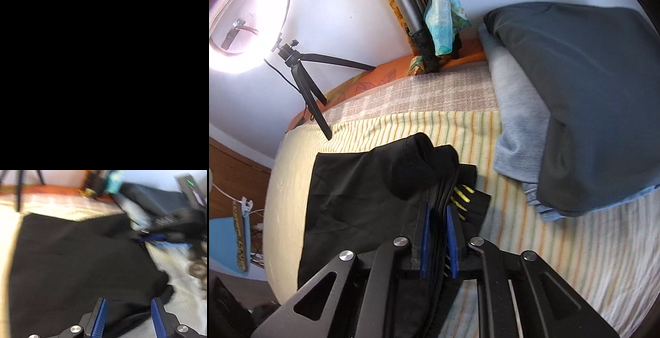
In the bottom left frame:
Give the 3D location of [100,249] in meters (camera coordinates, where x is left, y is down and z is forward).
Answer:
(0.005, -0.006, 0.224)

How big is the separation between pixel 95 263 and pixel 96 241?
0.044m

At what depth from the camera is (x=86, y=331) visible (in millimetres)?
71

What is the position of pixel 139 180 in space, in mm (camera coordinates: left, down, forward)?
(-125, -284, 494)

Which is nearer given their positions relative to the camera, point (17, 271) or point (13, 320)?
point (13, 320)

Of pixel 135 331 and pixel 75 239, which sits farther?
pixel 75 239

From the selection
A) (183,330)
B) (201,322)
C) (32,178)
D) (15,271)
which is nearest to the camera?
(183,330)

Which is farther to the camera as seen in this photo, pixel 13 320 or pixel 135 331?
pixel 135 331

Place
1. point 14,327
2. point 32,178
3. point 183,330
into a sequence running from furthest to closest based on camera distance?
point 32,178
point 14,327
point 183,330

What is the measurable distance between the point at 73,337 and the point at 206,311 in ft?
1.092

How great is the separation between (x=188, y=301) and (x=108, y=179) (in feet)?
1.249

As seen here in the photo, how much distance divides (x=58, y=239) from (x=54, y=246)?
0.016 m

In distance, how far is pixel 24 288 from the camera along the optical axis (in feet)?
0.550

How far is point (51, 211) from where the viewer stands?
0.310 meters

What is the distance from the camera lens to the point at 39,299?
0.160 metres

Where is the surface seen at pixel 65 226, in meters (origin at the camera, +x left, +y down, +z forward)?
(0.071, -0.051, 0.261)

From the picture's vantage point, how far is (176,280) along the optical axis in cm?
29.5

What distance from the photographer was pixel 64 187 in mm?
418

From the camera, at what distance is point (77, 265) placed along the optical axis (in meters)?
0.207

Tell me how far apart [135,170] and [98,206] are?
0.715ft

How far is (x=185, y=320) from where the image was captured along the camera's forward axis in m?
0.226

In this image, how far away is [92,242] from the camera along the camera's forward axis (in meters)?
0.234

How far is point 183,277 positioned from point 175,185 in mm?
452
